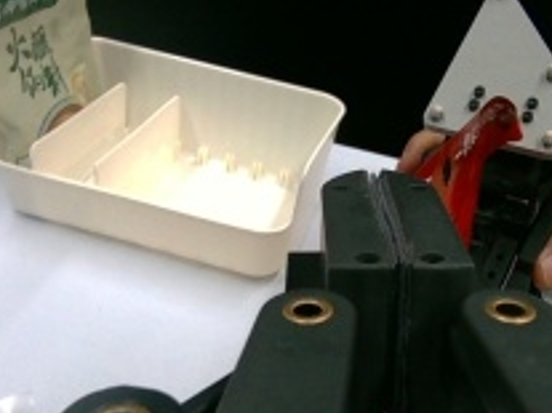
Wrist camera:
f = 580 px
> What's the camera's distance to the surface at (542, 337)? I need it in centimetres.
6.9cm
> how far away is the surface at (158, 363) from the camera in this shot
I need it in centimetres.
35.4cm
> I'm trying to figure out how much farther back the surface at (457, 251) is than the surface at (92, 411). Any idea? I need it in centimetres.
2.5cm
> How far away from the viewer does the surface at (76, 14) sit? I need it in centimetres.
47.5cm
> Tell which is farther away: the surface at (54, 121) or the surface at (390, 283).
The surface at (54, 121)
